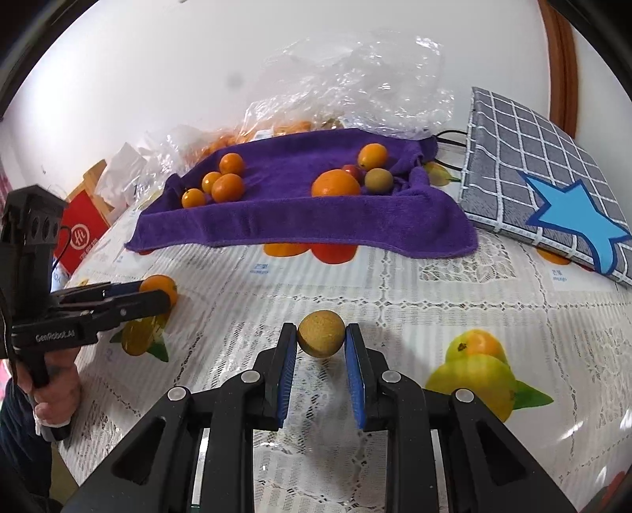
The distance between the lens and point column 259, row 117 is 42.4 cm.
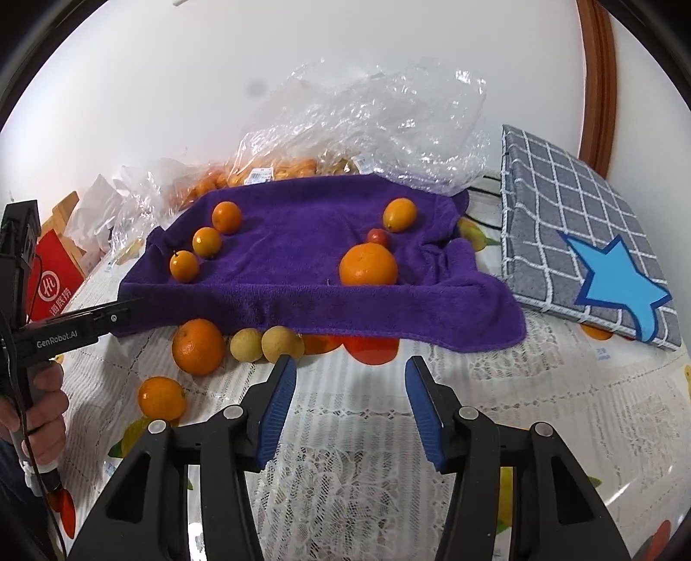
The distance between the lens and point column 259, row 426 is 7.0 cm.
